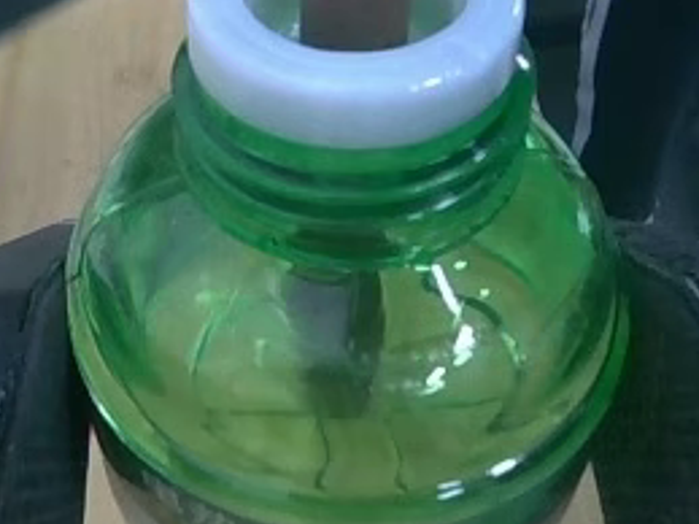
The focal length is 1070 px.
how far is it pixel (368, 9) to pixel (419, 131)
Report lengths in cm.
0.9 cm
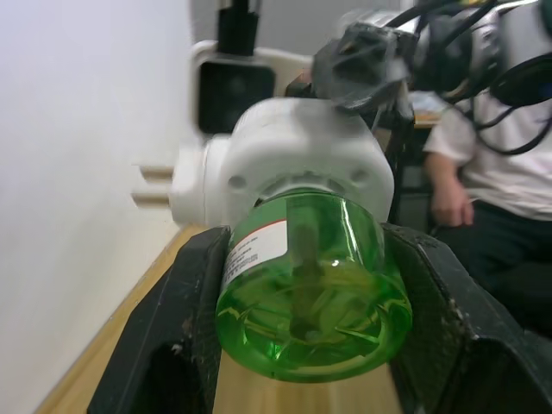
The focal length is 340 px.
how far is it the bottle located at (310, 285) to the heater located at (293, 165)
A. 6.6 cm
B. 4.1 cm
B.
